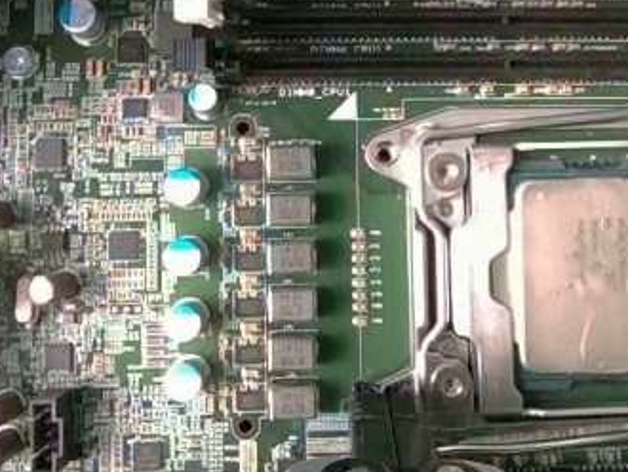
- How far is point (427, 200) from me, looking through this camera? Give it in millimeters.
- 168 mm or so.
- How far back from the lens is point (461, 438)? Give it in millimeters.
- 169 mm or so.
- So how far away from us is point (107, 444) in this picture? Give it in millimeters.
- Depth: 174 mm.
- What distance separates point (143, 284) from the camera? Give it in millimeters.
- Somewhere near 173 mm.
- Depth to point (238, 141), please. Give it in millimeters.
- Somewhere near 173 mm.
